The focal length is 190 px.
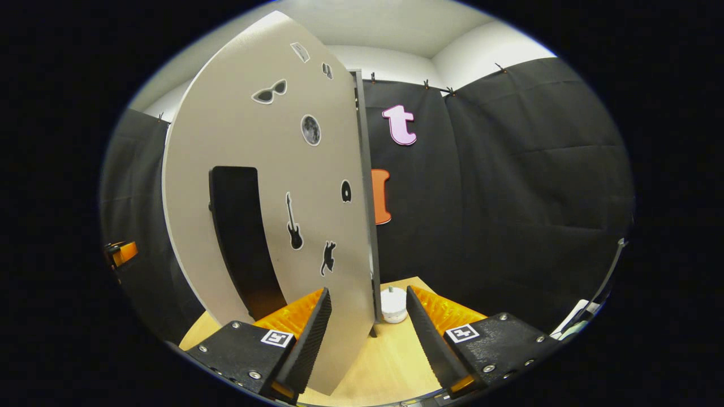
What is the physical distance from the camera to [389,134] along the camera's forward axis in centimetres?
82.7

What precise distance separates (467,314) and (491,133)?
39.60 inches

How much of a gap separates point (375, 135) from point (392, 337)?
0.975 metres

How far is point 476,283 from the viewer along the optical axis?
33.52 inches

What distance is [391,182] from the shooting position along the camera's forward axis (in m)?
0.852

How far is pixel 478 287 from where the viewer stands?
82.8cm

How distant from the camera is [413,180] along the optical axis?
870 millimetres

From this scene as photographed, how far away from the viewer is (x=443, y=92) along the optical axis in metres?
0.898

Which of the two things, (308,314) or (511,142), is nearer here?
(308,314)

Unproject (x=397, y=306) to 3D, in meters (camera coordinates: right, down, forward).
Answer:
(0.115, 0.374, 0.516)

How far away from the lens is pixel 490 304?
2.335ft

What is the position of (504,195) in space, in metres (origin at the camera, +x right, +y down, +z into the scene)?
(0.694, -0.071, 0.692)

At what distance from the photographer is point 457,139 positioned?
94.3 cm

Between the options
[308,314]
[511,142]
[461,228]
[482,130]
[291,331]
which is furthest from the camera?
[461,228]

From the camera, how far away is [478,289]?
82.9 centimetres

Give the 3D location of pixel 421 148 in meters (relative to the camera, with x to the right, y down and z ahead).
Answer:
(0.300, -0.352, 0.865)

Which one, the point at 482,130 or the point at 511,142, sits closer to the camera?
the point at 511,142

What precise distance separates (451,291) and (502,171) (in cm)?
89.6

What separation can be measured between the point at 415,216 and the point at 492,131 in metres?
0.678

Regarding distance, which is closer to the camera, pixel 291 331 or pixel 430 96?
pixel 291 331

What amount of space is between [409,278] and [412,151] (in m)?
0.768

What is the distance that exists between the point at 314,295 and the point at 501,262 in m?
0.977

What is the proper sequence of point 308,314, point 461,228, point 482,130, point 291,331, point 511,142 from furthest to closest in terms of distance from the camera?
point 461,228, point 482,130, point 511,142, point 308,314, point 291,331
